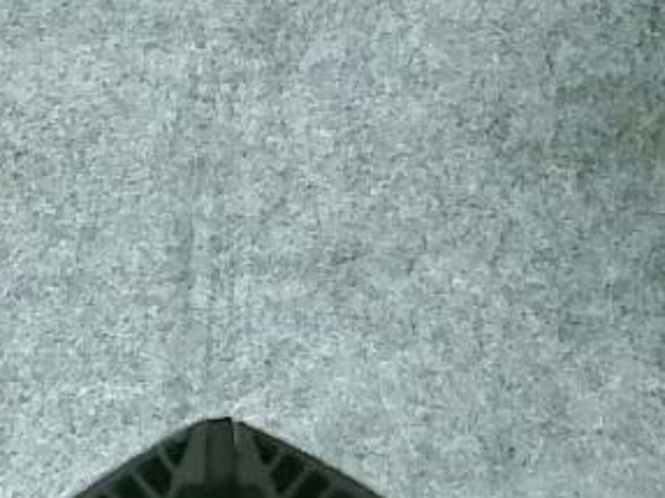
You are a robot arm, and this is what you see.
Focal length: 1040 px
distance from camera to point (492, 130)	10.8 inches
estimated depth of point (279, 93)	11.0 inches
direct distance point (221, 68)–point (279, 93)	0.7 inches
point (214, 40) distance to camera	11.1 inches
